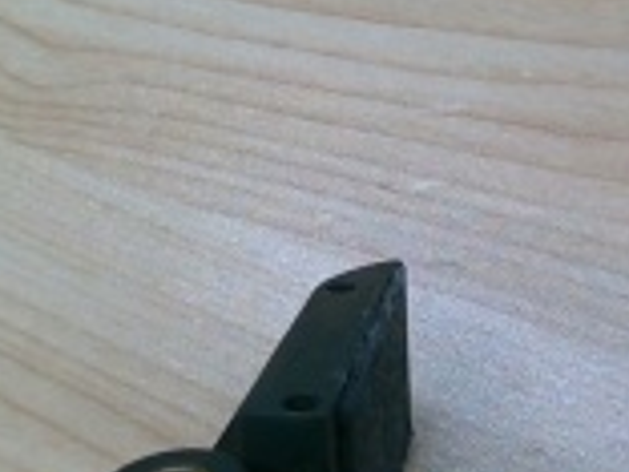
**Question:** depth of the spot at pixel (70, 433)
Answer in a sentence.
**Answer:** Relative to the camera, the spot at pixel (70, 433) sits at a depth of 116 mm.

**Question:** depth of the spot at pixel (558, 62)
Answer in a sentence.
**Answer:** Relative to the camera, the spot at pixel (558, 62) sits at a depth of 137 mm.

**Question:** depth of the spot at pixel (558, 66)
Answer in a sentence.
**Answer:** Relative to the camera, the spot at pixel (558, 66) sits at a depth of 136 mm.

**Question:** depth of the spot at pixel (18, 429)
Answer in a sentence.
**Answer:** Relative to the camera, the spot at pixel (18, 429) sits at a depth of 118 mm.

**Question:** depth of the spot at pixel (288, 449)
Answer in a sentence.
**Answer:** Relative to the camera, the spot at pixel (288, 449) sits at a depth of 69 mm.

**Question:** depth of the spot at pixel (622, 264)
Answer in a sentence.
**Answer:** Relative to the camera, the spot at pixel (622, 264) sits at a depth of 114 mm.

